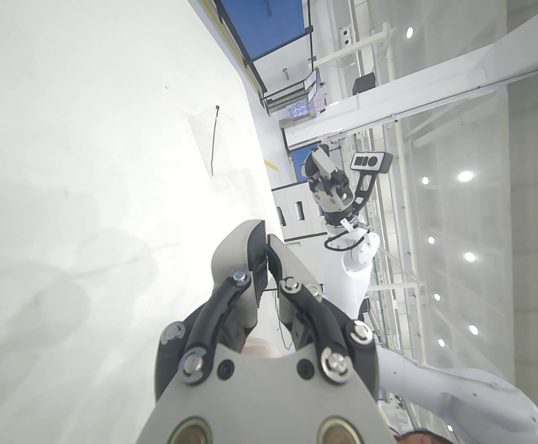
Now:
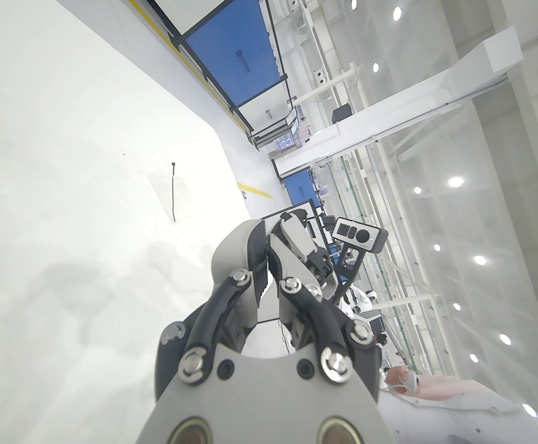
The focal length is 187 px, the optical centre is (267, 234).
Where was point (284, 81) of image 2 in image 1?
[308, 35]
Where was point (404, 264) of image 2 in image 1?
[397, 253]
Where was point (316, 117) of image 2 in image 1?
[334, 85]
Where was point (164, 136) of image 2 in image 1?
[200, 74]
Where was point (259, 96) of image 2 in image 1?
[278, 49]
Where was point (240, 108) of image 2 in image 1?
[255, 62]
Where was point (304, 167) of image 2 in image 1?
[314, 141]
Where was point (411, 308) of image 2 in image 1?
[394, 294]
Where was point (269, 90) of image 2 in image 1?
[290, 44]
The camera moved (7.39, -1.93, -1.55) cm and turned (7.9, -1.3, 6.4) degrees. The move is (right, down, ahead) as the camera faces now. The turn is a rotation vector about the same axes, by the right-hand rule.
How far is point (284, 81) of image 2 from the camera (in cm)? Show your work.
In image 1: (308, 35)
Lens distortion: small
Corrected for the turn = (308, 35) rotated by (-7.9, 1.3, -6.4) degrees = (289, 80)
Parallax in x = 289 − 284 = 5 px, too small to triangulate
Depth ≈ 267.3 cm
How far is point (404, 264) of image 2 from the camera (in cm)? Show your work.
In image 1: (397, 253)
Lens distortion: small
Corrected for the turn = (397, 253) rotated by (-7.9, 1.3, -6.4) degrees = (409, 265)
Parallax in x = 409 − 404 = 5 px, too small to triangulate
Depth ≈ 495.9 cm
